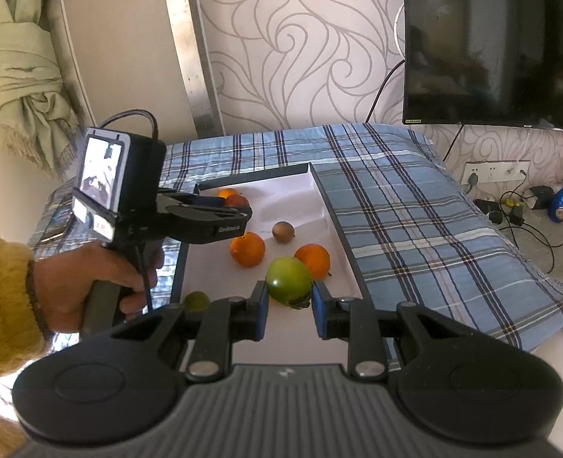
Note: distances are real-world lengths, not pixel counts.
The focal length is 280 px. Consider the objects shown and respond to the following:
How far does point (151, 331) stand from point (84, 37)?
2.550 feet

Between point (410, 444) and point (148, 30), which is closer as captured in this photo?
point (410, 444)

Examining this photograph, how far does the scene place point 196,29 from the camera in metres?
0.492

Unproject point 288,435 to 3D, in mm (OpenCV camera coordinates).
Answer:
(1, 36, 39)

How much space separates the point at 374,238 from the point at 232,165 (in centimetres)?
30.9

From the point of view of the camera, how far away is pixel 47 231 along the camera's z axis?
1.457ft

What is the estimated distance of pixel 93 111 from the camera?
593 millimetres

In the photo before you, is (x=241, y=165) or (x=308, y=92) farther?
(x=308, y=92)

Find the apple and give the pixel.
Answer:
[237,201]

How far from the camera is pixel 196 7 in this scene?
0.474 meters

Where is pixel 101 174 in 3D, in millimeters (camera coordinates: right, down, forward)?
(-138, -40, 182)

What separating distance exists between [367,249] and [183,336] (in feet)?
0.908

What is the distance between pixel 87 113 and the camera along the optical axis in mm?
587

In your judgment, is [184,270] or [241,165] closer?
[184,270]

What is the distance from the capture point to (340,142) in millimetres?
533

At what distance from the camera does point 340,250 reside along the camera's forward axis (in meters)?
0.298

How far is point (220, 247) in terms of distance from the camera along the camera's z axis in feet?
1.163

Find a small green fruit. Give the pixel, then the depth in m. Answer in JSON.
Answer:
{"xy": [197, 301], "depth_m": 0.269}

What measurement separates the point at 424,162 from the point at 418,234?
0.193m
